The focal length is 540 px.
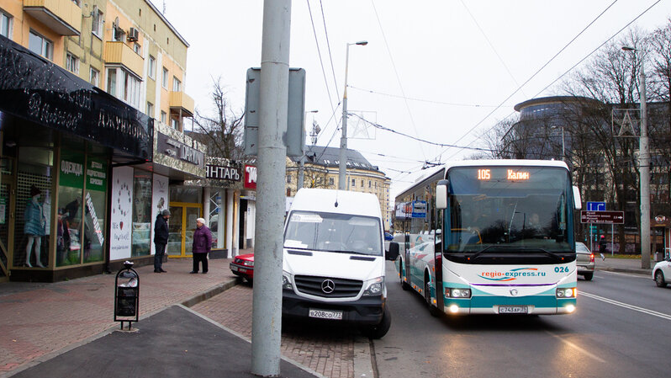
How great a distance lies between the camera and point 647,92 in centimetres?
3288

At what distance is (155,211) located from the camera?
1912cm

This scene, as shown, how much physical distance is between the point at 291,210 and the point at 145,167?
8.71 metres

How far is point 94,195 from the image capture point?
46.5ft

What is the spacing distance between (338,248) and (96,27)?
55.2 ft

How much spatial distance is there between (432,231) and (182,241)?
15.6m

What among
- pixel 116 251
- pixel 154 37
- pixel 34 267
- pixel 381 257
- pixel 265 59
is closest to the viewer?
pixel 265 59

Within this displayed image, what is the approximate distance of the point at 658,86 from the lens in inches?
1292

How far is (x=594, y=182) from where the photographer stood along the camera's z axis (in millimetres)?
45976

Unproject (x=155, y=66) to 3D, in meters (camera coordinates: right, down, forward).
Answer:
(-9.05, -6.19, 27.13)

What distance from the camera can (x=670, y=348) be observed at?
8184mm

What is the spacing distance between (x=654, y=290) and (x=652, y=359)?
40.2ft

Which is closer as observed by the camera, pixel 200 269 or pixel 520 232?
pixel 520 232

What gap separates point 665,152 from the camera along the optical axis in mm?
34809

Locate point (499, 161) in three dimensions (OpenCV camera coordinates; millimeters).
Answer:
(3043, -516, 10113)

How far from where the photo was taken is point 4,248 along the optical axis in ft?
38.3

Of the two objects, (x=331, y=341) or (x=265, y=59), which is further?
(x=331, y=341)

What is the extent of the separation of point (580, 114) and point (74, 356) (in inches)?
1629

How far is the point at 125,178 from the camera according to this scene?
16.0 m

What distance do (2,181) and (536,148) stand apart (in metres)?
44.5

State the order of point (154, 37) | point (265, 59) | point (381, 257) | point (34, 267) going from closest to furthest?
point (265, 59), point (381, 257), point (34, 267), point (154, 37)

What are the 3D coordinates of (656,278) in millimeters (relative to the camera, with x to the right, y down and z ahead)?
(11819, 3286, 20102)

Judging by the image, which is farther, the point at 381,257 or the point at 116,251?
the point at 116,251
